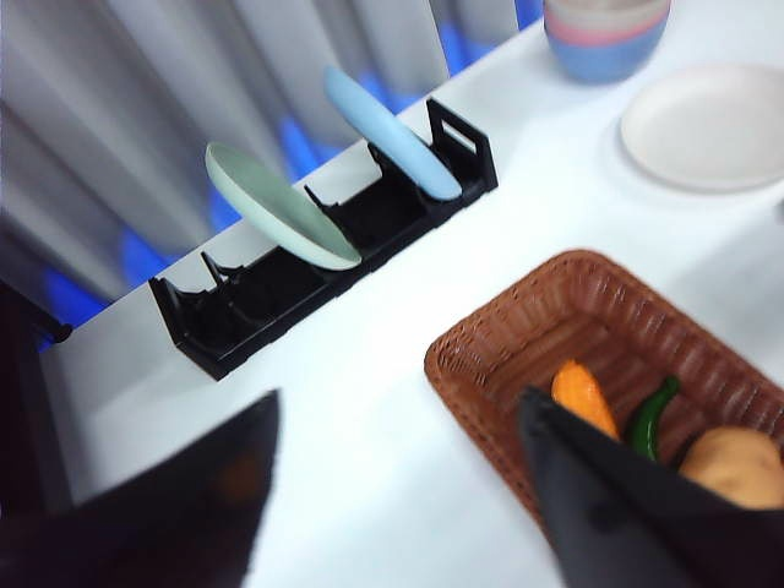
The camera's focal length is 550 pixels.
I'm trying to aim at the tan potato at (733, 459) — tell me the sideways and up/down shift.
Right: 9in and down: 6in.
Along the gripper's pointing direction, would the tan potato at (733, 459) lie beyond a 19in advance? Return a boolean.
False
